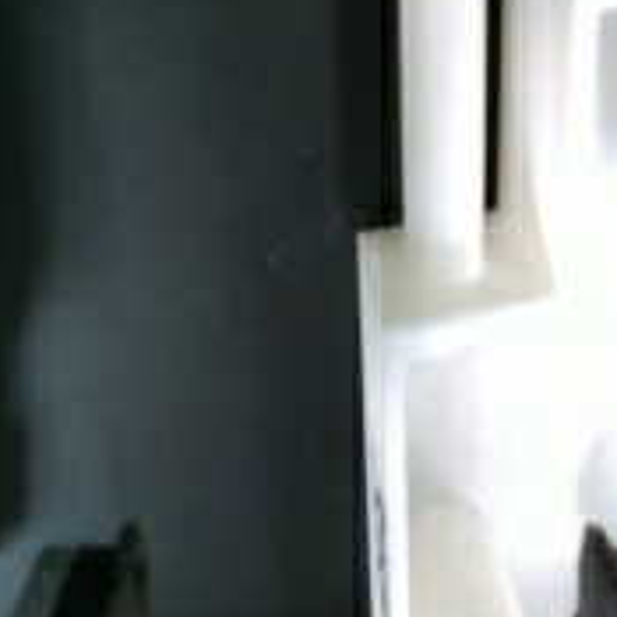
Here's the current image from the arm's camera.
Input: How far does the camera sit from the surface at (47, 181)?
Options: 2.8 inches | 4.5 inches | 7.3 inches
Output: 4.5 inches
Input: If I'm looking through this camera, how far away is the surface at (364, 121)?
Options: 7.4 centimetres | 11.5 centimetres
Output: 11.5 centimetres
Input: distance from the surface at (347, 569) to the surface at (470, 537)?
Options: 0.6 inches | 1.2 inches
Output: 1.2 inches
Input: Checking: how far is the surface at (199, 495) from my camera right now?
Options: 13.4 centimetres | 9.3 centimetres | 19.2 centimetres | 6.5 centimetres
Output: 13.4 centimetres
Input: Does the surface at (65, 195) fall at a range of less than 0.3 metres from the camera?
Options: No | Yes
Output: Yes
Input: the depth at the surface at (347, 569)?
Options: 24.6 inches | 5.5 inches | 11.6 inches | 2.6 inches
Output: 5.5 inches
